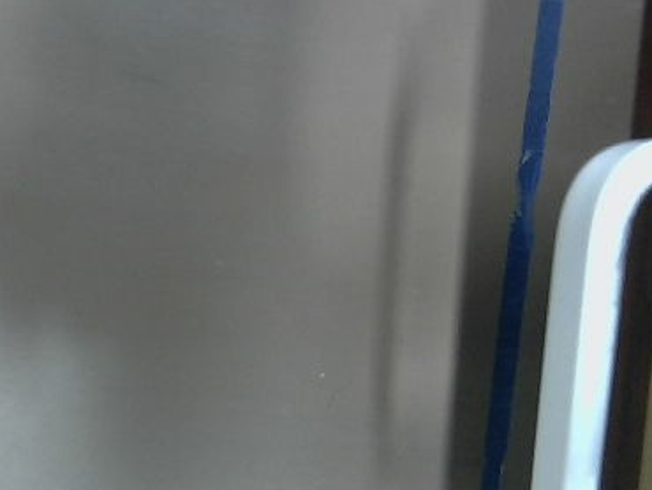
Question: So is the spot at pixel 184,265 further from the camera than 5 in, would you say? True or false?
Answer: true

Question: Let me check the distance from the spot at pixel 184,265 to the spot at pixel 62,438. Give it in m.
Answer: 0.071 m

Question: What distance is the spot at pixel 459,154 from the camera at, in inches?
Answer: 12.1 in

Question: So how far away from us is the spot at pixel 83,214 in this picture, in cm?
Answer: 26.5 cm

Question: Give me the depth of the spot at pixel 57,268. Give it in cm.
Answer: 26.4 cm

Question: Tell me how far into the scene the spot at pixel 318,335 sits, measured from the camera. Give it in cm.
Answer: 29.5 cm

